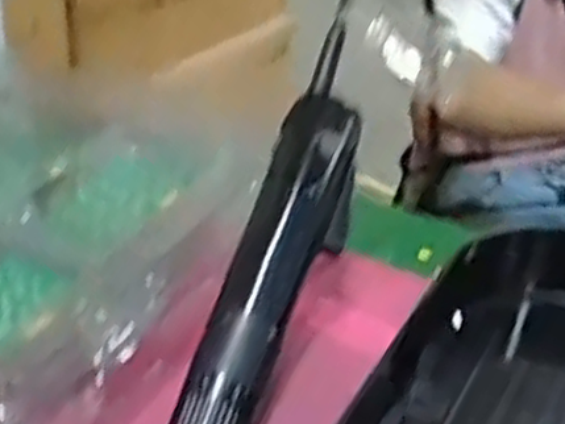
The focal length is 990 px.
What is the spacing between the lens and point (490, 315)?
1.696 feet

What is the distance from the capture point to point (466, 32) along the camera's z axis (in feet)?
3.940

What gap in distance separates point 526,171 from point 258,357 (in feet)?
3.368

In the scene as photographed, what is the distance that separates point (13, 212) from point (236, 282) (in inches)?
4.77

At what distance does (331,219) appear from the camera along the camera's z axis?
1.560 ft

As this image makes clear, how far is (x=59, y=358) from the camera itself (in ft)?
1.329

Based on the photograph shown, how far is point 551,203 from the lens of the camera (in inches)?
53.66

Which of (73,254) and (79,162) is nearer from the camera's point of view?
(73,254)

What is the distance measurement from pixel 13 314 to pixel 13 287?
0.73 inches

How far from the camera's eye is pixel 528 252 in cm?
52.0

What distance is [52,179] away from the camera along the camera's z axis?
0.523 meters

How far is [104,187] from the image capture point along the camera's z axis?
19.98 inches

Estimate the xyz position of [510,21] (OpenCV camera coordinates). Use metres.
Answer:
(0.258, -0.214, 1.164)

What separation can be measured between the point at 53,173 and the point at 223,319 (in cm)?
15.2

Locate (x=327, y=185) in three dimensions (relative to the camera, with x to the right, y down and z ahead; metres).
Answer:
(0.021, -0.012, 0.476)

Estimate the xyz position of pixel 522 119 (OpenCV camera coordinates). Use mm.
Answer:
(252, -96, 1070)

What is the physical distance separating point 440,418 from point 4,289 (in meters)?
0.205

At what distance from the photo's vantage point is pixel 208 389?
1.328ft

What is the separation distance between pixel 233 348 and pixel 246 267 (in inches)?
1.60
